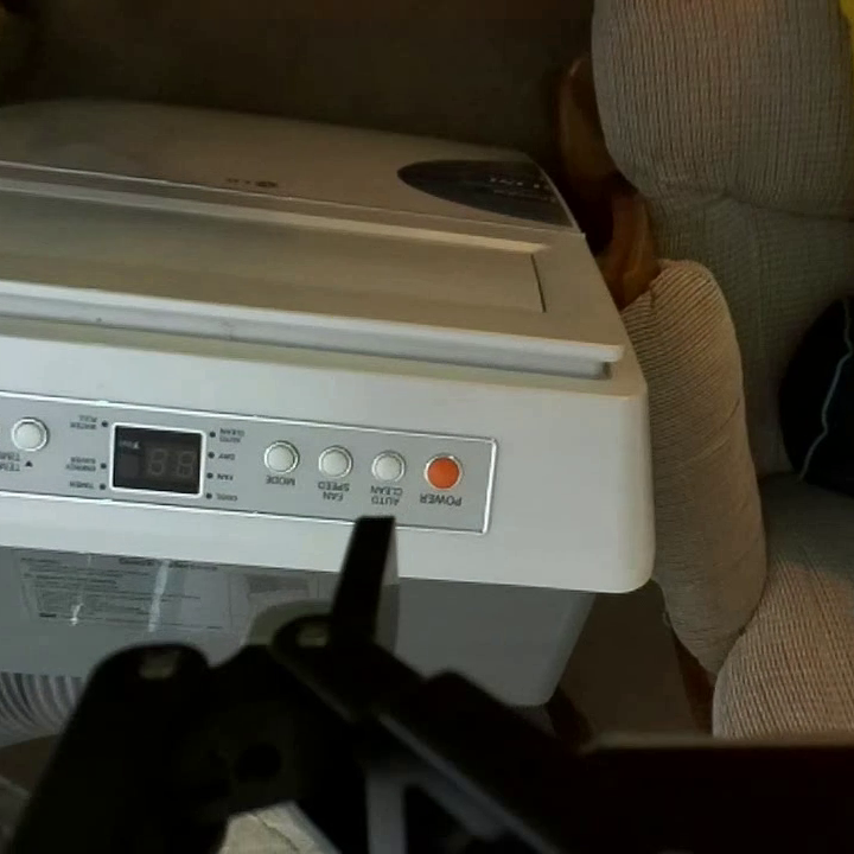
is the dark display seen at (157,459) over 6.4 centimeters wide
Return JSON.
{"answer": false}
